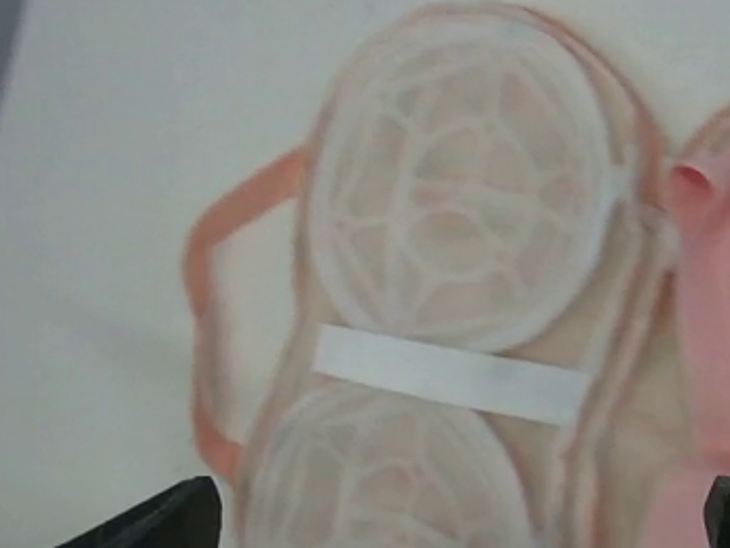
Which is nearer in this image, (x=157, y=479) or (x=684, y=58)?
(x=684, y=58)

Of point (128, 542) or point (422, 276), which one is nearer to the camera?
point (128, 542)

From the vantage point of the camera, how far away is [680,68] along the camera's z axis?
1.106 feet

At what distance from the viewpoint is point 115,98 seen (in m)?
0.558

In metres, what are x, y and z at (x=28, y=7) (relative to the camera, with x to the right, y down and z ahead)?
(-0.230, -0.182, 0.631)

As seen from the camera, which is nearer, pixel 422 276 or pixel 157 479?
pixel 422 276

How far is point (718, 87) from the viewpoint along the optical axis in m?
0.327

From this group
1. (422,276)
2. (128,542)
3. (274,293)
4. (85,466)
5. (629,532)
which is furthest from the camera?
(85,466)

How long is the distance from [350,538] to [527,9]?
0.852 feet

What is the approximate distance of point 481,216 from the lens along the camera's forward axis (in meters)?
0.382

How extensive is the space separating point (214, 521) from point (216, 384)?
32.7 cm

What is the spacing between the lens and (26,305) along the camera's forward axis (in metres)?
0.587

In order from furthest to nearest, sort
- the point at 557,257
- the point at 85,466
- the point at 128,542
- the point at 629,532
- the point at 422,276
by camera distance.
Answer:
1. the point at 85,466
2. the point at 422,276
3. the point at 557,257
4. the point at 629,532
5. the point at 128,542

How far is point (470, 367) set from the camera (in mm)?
364

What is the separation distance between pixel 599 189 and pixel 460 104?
85 millimetres

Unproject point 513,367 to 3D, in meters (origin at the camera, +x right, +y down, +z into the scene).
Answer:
(0.063, 0.039, 0.347)

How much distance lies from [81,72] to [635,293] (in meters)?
0.411

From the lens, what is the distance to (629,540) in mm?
315

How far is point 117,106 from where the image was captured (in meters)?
0.555

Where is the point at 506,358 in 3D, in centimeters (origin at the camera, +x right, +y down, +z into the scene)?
(6.1, 3.6, 35.2)

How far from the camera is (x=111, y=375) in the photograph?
0.524 metres

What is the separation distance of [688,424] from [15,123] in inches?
19.96

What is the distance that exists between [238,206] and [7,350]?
0.227m
